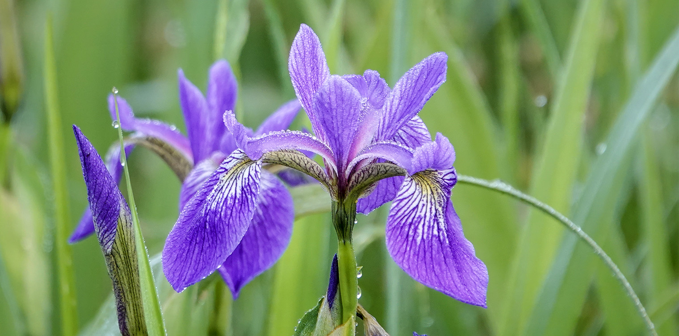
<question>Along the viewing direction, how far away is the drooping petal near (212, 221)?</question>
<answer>234 mm</answer>
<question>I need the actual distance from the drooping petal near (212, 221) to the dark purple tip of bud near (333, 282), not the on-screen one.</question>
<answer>34 mm</answer>
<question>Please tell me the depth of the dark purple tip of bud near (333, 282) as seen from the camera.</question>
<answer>236 mm</answer>
